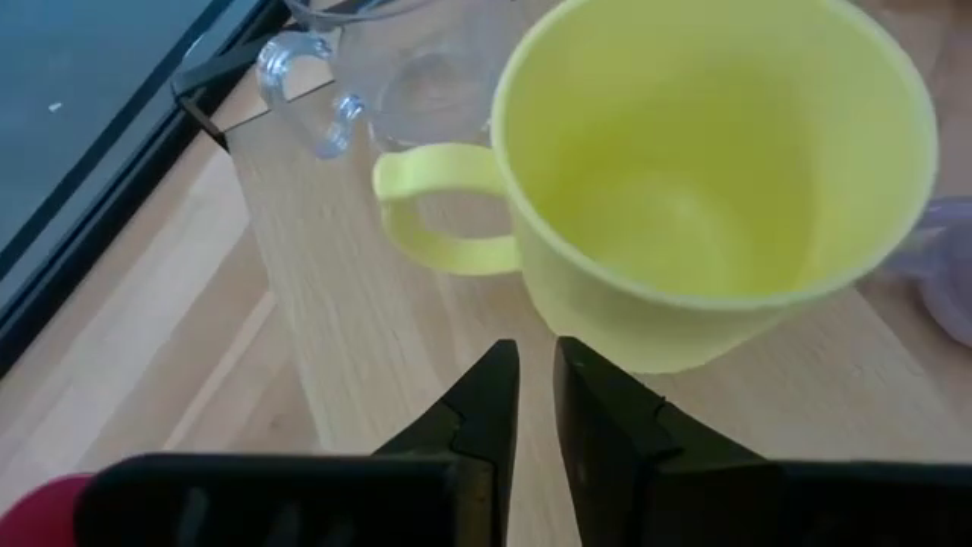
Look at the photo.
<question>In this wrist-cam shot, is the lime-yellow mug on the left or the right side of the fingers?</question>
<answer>right</answer>
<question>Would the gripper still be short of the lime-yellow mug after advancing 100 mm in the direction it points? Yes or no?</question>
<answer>No</answer>
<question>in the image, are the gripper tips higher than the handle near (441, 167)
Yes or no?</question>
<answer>No</answer>
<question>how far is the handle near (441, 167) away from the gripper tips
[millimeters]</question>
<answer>52</answer>
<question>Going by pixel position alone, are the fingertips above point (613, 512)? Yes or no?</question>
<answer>Yes</answer>
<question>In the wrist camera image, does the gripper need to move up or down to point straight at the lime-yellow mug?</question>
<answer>up</answer>
